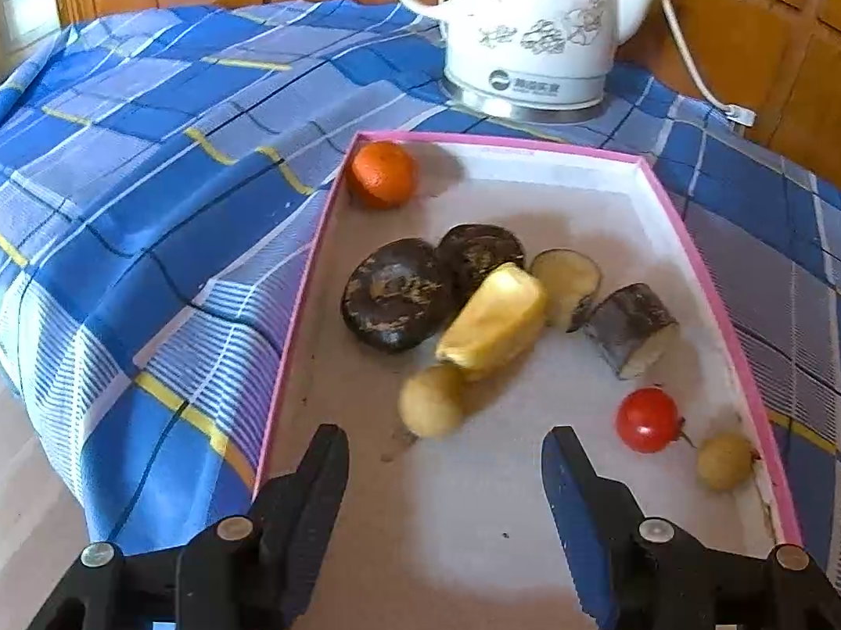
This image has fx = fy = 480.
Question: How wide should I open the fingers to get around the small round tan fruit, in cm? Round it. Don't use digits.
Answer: two centimetres

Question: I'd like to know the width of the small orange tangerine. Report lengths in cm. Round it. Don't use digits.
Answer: four centimetres

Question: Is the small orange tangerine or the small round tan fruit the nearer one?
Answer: the small round tan fruit

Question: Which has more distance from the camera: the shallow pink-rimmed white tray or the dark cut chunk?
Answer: the dark cut chunk

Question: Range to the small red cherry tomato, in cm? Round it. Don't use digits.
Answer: seventeen centimetres

